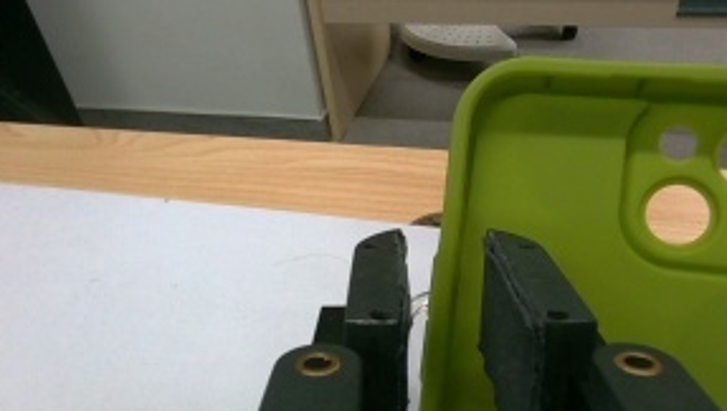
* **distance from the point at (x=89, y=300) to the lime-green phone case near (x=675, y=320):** 23 centimetres
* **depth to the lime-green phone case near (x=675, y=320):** 10 centimetres
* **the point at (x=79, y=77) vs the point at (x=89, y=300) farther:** the point at (x=79, y=77)
